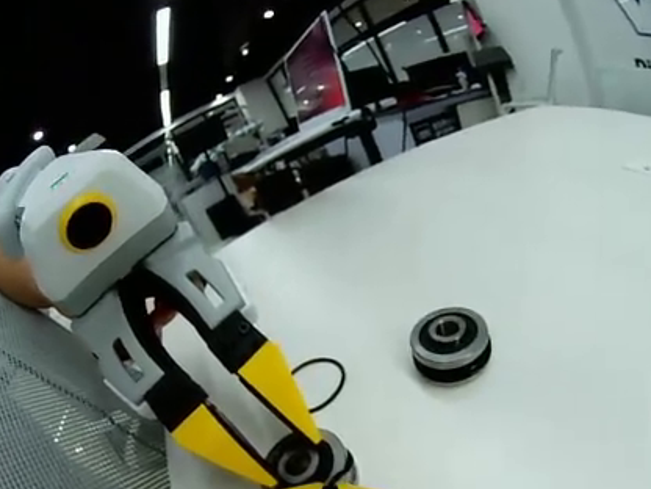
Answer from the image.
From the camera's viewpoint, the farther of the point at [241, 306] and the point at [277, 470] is the point at [241, 306].
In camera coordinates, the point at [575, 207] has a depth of 251mm.
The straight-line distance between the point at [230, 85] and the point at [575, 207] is 5434mm.
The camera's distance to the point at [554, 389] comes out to 116mm.
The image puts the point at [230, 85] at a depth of 4733mm.
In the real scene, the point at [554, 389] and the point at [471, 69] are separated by 2594mm, point to point.
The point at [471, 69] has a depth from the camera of 2066mm.
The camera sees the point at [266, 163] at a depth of 609mm.
